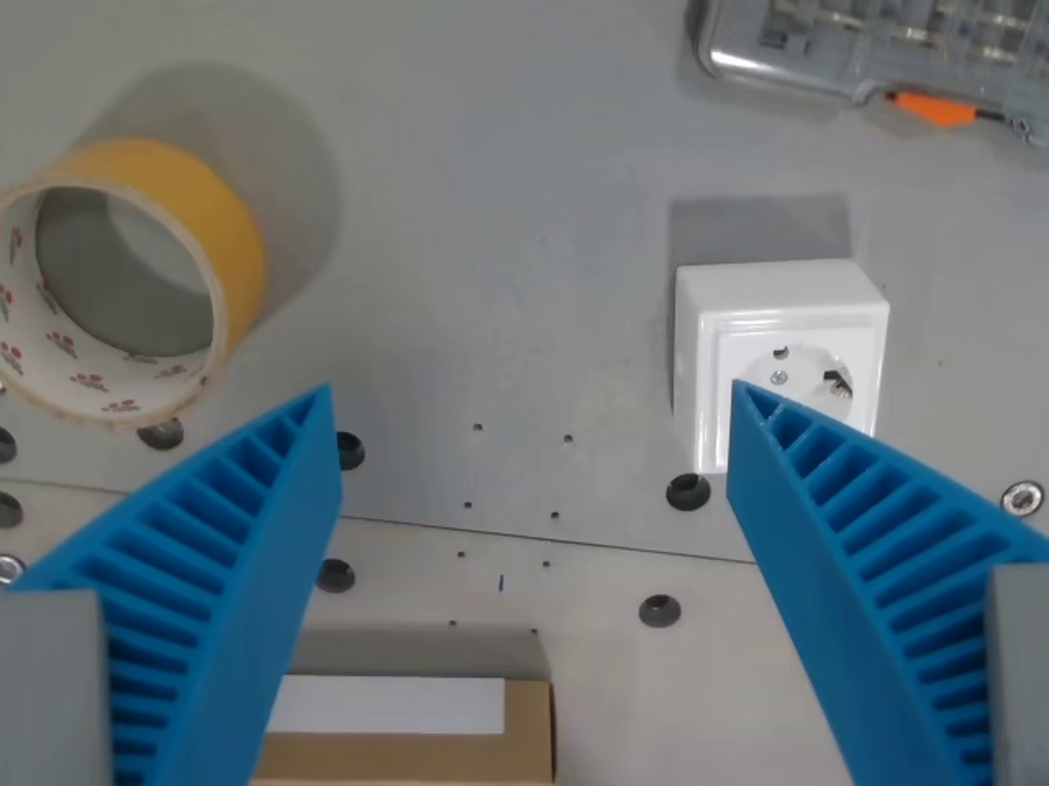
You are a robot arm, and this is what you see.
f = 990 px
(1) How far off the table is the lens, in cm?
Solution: 34.5 cm
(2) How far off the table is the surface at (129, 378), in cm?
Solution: 2.2 cm
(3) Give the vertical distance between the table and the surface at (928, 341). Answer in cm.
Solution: 0.0 cm
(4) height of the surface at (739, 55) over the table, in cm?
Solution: 1.5 cm
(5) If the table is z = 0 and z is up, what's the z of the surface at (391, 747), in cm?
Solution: 4.4 cm
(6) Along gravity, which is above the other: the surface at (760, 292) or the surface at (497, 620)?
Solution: The surface at (760, 292)
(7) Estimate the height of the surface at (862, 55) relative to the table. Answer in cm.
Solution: 1.8 cm
